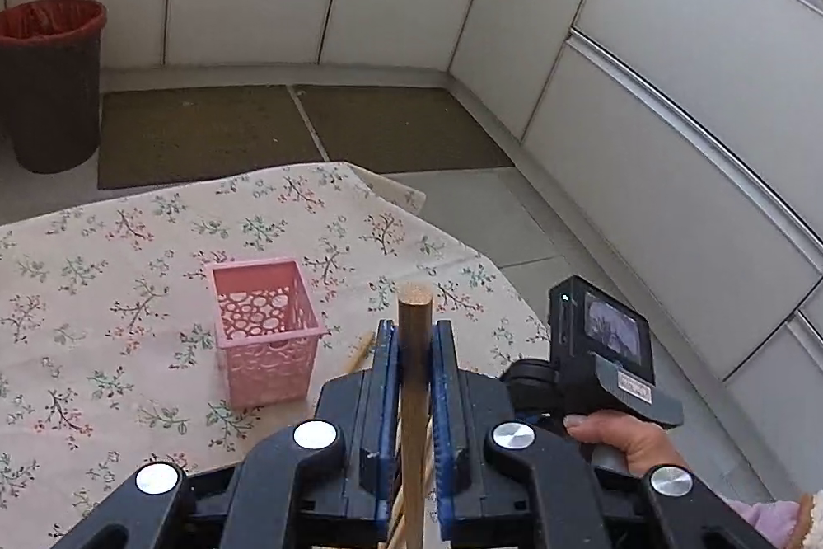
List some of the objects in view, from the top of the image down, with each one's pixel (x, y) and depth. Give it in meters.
- brown floor mat: [376, 129]; 1.275 m
- brown floor mat: [189, 134]; 1.051 m
- pink plastic basket: [269, 329]; 0.432 m

